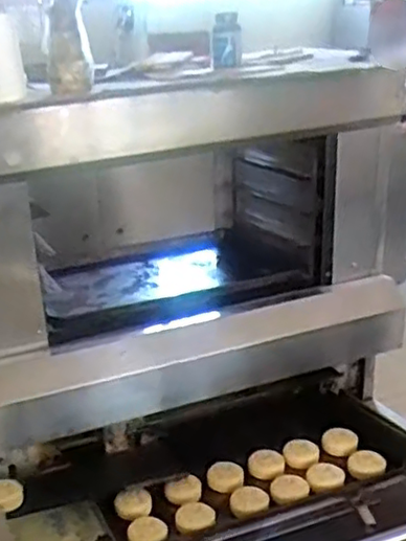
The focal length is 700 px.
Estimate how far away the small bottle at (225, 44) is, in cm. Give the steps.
Endpoints: (224, 12), (226, 68)
Actual span: about 11.8 cm
Span in pixels = sqrt((226 - 224)^2 + (68 - 12)^2) = 56 px
Depth = focal length * actual span / span in pixels = 700 * 11.8 / 56 = 147.5 cm
